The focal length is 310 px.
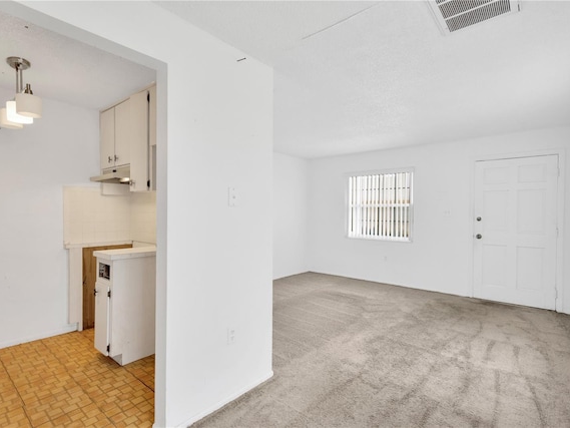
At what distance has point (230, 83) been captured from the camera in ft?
6.92

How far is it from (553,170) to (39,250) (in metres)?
6.14

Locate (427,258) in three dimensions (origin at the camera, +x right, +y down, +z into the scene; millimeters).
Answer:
(2386, 738, 5046)

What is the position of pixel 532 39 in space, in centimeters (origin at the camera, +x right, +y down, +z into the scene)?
(159, -112, 190)

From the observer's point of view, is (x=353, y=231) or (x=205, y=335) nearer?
(x=205, y=335)

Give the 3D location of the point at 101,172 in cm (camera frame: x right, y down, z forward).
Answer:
(-206, -46, 356)

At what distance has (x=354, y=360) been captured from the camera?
266 centimetres

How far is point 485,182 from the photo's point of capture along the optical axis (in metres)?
4.45

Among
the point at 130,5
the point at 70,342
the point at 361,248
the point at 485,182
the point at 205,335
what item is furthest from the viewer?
the point at 361,248

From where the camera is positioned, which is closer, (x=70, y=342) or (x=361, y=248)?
(x=70, y=342)

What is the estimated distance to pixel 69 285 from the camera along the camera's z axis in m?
3.37

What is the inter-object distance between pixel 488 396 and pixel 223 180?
2.38 metres

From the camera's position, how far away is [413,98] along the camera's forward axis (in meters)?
2.98

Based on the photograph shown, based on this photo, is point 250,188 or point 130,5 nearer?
point 130,5

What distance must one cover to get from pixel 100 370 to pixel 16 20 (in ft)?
8.20

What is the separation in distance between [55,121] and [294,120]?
2.54 m

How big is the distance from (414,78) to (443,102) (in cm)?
78

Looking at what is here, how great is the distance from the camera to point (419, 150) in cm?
512

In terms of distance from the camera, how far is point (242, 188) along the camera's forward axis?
7.20ft

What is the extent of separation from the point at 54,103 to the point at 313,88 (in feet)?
8.71

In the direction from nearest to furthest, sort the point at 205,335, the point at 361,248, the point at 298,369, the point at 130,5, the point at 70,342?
1. the point at 130,5
2. the point at 205,335
3. the point at 298,369
4. the point at 70,342
5. the point at 361,248

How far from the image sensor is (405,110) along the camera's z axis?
333 centimetres

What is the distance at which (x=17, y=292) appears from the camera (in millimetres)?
3068
